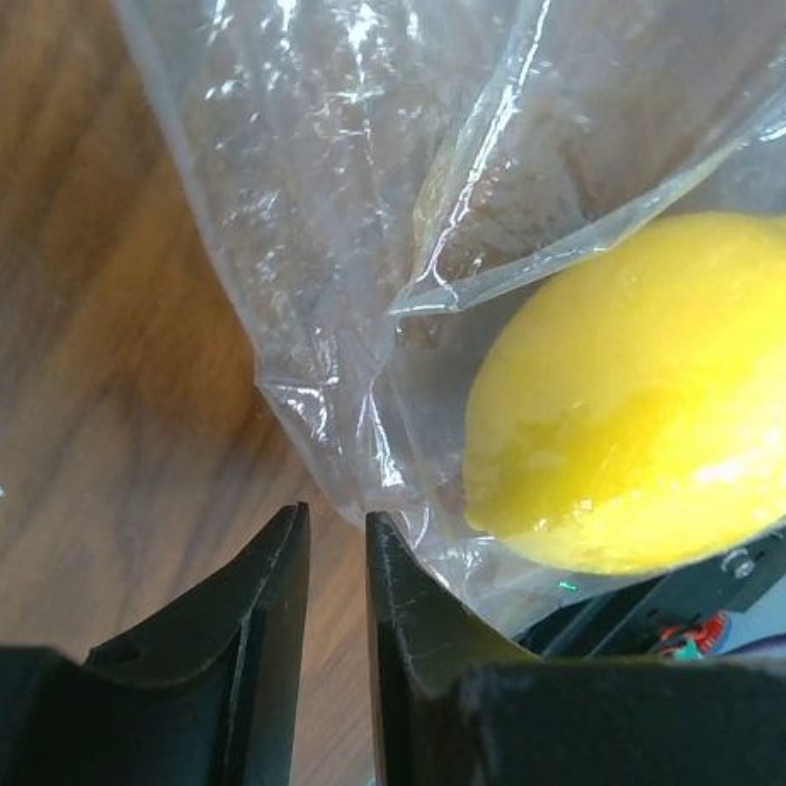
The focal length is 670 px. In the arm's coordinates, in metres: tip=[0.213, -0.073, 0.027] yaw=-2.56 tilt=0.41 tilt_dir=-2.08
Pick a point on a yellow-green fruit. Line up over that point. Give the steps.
Yellow-green fruit: at (686, 381)
Where the gripper would land: (313, 475)
Error right in the image: about 0.055 m
Error up in the image: about 0.044 m
Image right, in the arm's axes = (cos(yaw), sin(yaw)) = (cos(-2.56), sin(-2.56)) = (-0.836, -0.549)
Image up, in the arm's axes = (-sin(yaw), cos(yaw)) = (0.549, -0.836)
Move = error right * image right + error up * image up = 0.055 * (-0.836, -0.549) + 0.044 * (0.549, -0.836) = (-0.022, -0.067) m
New position = tip + move = (0.213, -0.073) + (-0.022, -0.067) = (0.191, -0.140) m
Distance to move = sqrt((-0.022)^2 + (-0.067)^2) = 0.071 m
Already lined up (within 0.02 m)? 0.071 >= 0.02, so no
